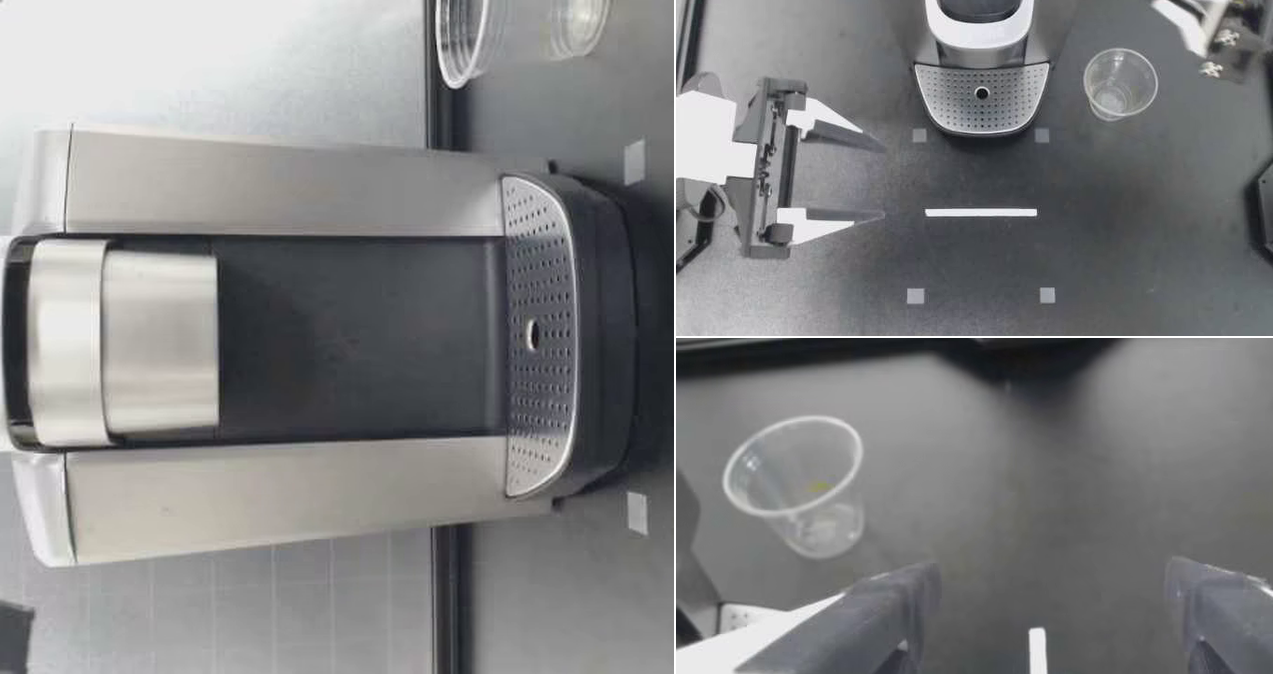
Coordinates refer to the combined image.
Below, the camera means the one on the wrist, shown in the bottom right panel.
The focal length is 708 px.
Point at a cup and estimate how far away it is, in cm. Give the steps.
Position in the image: (799, 483)
Edges: (793, 418), (793, 550)
Size in the image = 550 − 418 = 132 px
Physical size ≈ 9.3 cm
Distance = focal length × physical size ÷ size in the image = 708 × 9.3 ÷ 132 = 49.9 cm
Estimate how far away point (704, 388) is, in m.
0.630
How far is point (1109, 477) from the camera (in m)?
0.523
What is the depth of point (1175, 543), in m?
0.482
